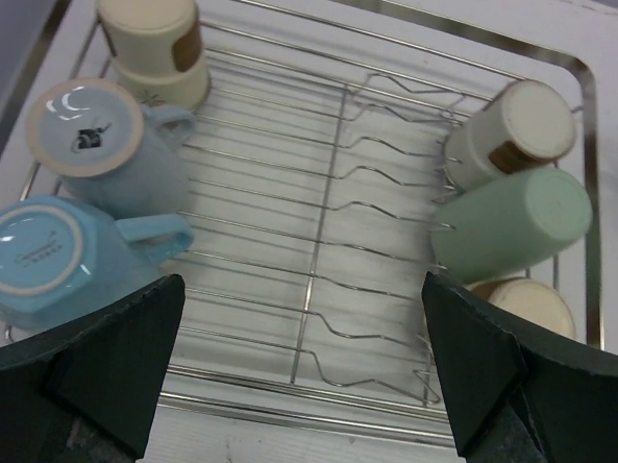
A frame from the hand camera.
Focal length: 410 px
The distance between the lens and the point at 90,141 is 24 cm.
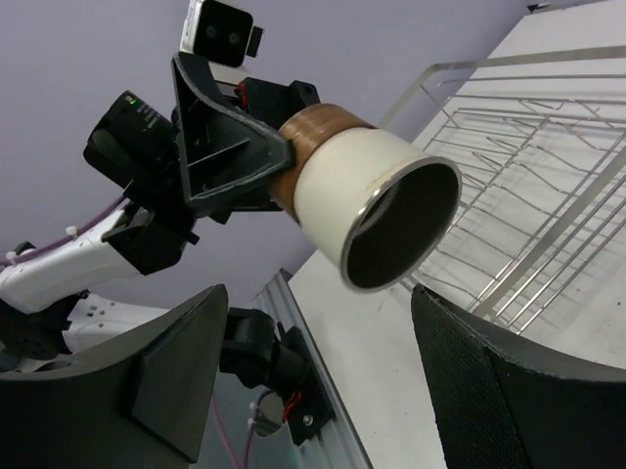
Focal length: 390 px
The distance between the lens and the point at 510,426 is 7 cm.
